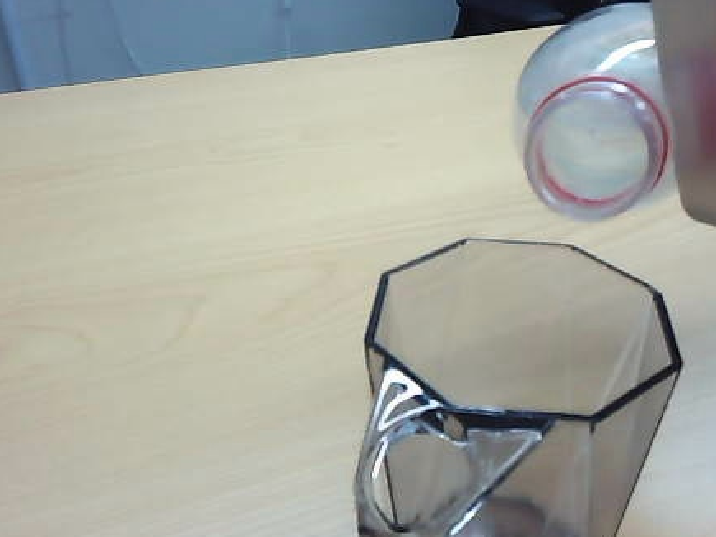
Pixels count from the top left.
The distance from the camera to the smoky-grey mug at (522, 435) comes out to 0.157 meters.
By my estimate, the spot at (369, 158) is 0.526 meters from the camera.
Of the spot at (537, 266) and the spot at (639, 463), the lower depth value goes to the spot at (639, 463).
The distance from the camera to the spot at (655, 499) is 0.265 meters.
The vector from the spot at (655, 499) to the spot at (537, 266) has a length of 0.111 meters.
The depth of the spot at (404, 74) minus the depth of the spot at (163, 531) comes out to 0.415 meters.
The distance from the camera to the spot at (711, 397) is 0.309 meters.
